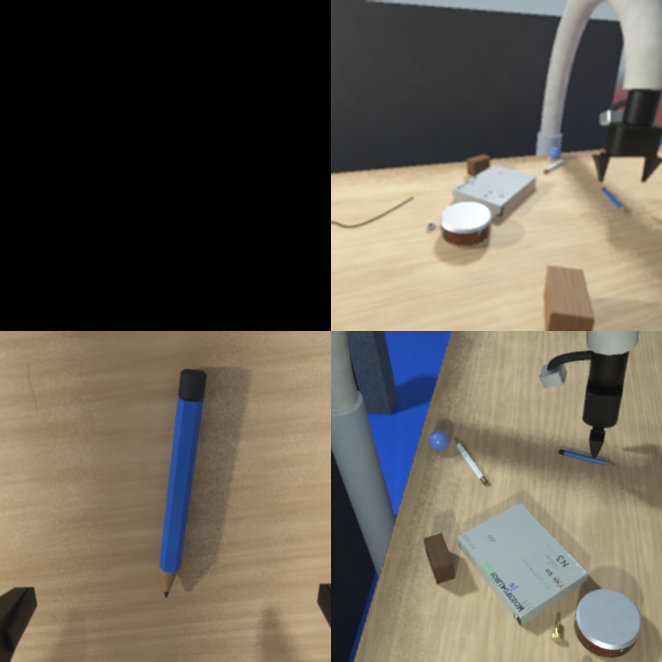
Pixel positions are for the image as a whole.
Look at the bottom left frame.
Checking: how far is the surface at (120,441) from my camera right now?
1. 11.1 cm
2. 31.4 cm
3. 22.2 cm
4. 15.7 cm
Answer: 4. 15.7 cm
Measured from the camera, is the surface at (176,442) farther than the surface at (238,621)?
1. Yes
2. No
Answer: 2. No
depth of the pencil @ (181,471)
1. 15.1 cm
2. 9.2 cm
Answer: 1. 15.1 cm
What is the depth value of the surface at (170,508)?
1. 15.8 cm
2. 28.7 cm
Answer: 1. 15.8 cm
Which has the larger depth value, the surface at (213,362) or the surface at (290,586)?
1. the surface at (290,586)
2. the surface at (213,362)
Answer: 1. the surface at (290,586)
